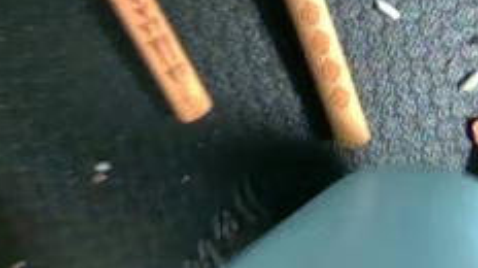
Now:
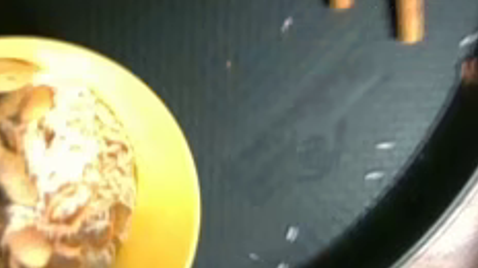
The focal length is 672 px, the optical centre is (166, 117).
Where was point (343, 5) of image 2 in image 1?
[198, 110]
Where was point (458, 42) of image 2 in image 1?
[449, 89]
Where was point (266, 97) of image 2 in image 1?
out of view
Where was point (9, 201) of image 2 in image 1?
out of view
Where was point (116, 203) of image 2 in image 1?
out of view
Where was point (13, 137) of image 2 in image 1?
out of view
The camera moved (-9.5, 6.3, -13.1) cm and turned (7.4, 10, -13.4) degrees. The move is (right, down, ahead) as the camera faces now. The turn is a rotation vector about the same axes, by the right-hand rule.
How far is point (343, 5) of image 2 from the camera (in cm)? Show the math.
Match in image 1: (198, 110)
Lens distortion: small
Corrected for the turn = (198, 110) rotated by (-7.4, -10, 13.4) degrees = (71, 191)
Disparity in x = 71 − 343 = -272 px
Pixels from centre = 71 − 166 = -95 px
Depth = (focal length × move right − pixels from centre × move ahead) / disparity = (672 × (-9.5) − (-95) × (-13.1)) / (-272) = (-6384 − 1244.5) / (-272) = -7628.5 / (-272) = 28.0 cm
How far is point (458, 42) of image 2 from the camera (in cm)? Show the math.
Match in image 1: (449, 89)
Lens distortion: small
Corrected for the turn = (449, 89) rotated by (-7.4, -10, 13.4) degrees = (311, 225)
Disparity in y = 225 − 42 = 183 px
Pixels from centre = 225 − 117 = 108 px
Depth = (focal length × move down − pixels from centre × move ahead) / disparity = (672 × 6.3 − 108 × (-13.1)) / 183 = (4233.6 − (-1414.8)) / 183 = 5648.4 / 183 = 30.9 cm
